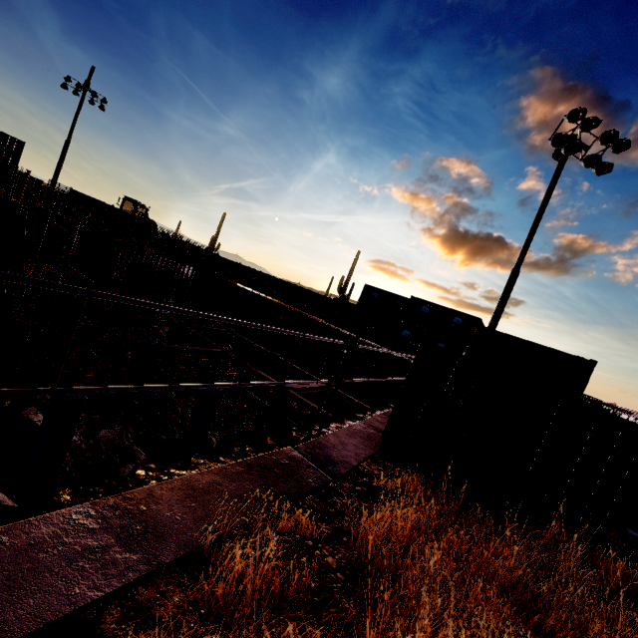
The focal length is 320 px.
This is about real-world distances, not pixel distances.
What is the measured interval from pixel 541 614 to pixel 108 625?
9.76 ft

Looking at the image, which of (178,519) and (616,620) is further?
(616,620)

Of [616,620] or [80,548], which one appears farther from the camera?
[616,620]

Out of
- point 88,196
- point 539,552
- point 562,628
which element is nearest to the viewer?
point 562,628

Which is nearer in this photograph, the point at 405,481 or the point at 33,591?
the point at 33,591

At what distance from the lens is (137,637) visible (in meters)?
1.33

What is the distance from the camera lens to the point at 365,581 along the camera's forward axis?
2189 millimetres

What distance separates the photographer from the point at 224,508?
2285 mm

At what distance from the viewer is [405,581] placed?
213 cm

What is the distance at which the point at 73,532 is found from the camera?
170 cm

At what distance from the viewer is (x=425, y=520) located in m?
3.09

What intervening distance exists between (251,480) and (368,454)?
1.96m

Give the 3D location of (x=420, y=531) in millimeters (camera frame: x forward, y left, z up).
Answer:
(2840, -901, -1895)

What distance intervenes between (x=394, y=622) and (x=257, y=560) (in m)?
0.85

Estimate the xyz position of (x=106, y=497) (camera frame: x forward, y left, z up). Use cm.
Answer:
(199, 133, -112)

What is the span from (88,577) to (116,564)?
0.42ft

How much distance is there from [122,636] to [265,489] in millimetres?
1351

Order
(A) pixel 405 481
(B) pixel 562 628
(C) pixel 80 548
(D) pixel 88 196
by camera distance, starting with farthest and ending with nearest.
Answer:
(D) pixel 88 196 > (A) pixel 405 481 > (B) pixel 562 628 > (C) pixel 80 548

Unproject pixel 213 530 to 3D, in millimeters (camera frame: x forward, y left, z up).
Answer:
(2066, 681, -1372)

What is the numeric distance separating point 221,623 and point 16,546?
1.06 m

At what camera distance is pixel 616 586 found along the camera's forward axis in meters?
3.49

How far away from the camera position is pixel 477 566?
2.51 metres

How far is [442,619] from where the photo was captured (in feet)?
6.15
